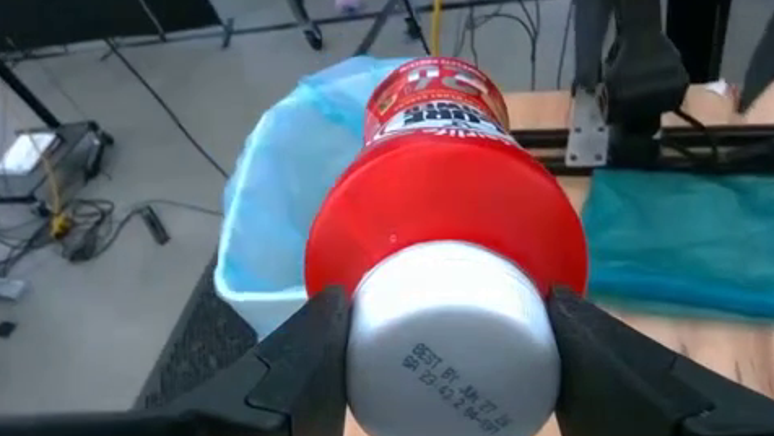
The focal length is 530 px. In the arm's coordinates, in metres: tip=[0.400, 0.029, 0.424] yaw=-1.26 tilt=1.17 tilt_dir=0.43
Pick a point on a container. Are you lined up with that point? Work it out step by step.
Container: at (439, 259)
Where the gripper would land if it went straight down: (453, 317)
Error right in the picture: about 0.001 m
Error up in the picture: about -0.003 m
Picture right, in the arm's axes = (cos(yaw), sin(yaw)) = (cos(-1.26), sin(-1.26)) = (0.306, -0.952)
Picture up, in the arm's axes = (-sin(yaw), cos(yaw)) = (0.952, 0.306)
Move = error right * picture right + error up * picture up = 0.001 * (0.306, -0.952) + (-0.003) * (0.952, 0.306) = (-0.003, -0.002) m
New position = tip + move = (0.400, 0.029) + (-0.003, -0.002) = (0.397, 0.027) m
Length of the move = sqrt((-0.003)^2 + (-0.002)^2) = 0.004 m
Lined up (within 0.02 m)? 0.004 < 0.02, so yes
